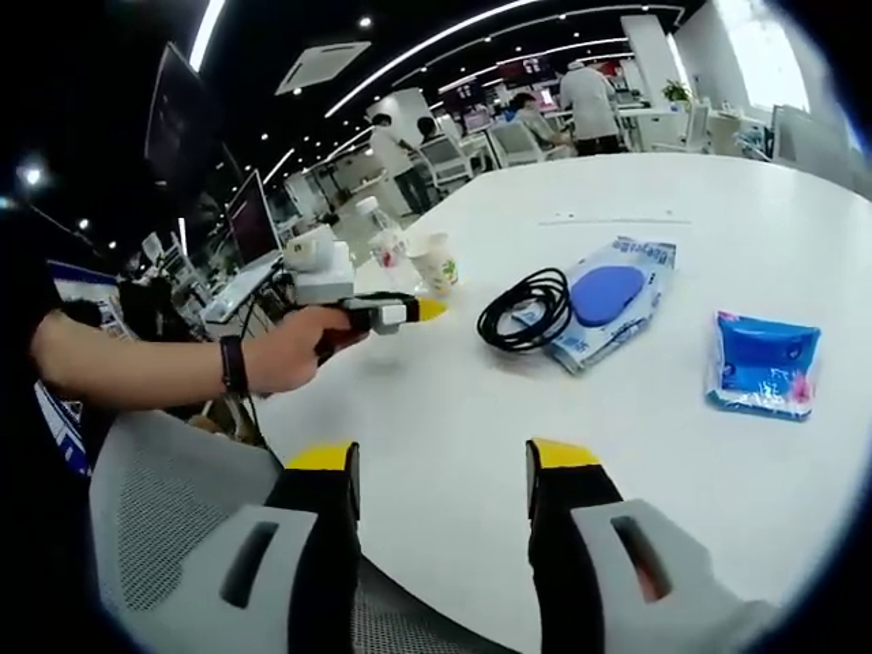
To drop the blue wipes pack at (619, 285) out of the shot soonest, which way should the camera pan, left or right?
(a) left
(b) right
a
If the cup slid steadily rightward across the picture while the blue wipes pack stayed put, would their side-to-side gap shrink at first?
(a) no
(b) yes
b
